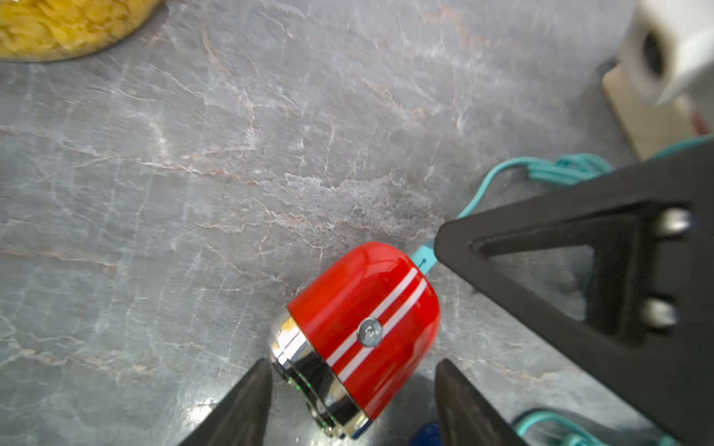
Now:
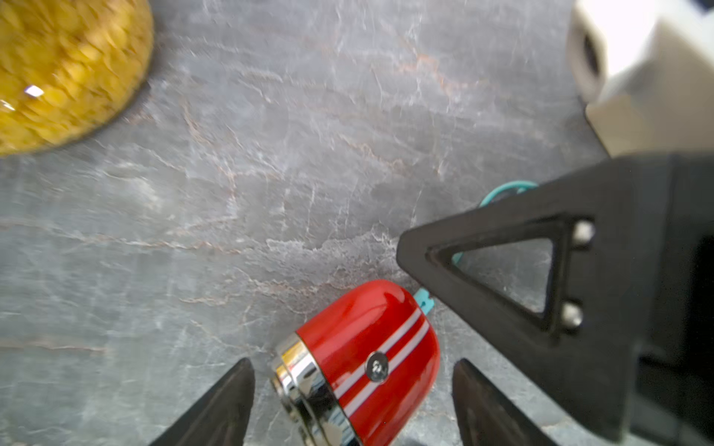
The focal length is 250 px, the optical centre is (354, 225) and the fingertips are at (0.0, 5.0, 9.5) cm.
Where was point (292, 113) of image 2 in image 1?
[314, 51]
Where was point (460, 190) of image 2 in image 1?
[478, 144]
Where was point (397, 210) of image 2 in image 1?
[416, 158]
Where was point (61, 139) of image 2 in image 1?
[75, 47]
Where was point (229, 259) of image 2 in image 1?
[246, 188]
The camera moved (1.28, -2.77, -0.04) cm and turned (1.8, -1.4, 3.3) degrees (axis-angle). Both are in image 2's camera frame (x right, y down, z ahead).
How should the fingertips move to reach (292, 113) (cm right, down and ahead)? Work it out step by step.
In image 1: (314, 51)
Lens distortion: small, but non-square pixels can throw off triangulation
Depth by eye ≈ 15.8 cm
Right of the camera ≈ -3.9 cm
Down from the camera ≈ -6.7 cm
From the fingertips = (right, down, depth) - fingertips = (-3.9, -6.7, 15.8) - (0.0, 5.0, 9.5) = (-3.9, -11.7, 6.3) cm
Would the fingertips close on that exact spot? no
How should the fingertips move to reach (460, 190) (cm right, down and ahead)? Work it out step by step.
In image 1: (478, 144)
Lens distortion: small, but non-square pixels can throw off triangulation
Depth by eye ≈ 16.4 cm
Right of the camera = (x - centre x) * depth / focal length = (460 - 354) * 16.4 / 250 = 7.0 cm
Down from the camera = (y - centre y) * depth / focal length = (190 - 225) * 16.4 / 250 = -2.3 cm
From the fingertips = (right, down, depth) - fingertips = (7.0, -2.3, 16.4) - (0.0, 5.0, 9.5) = (7.0, -7.3, 6.9) cm
Would the fingertips close on that exact spot? no
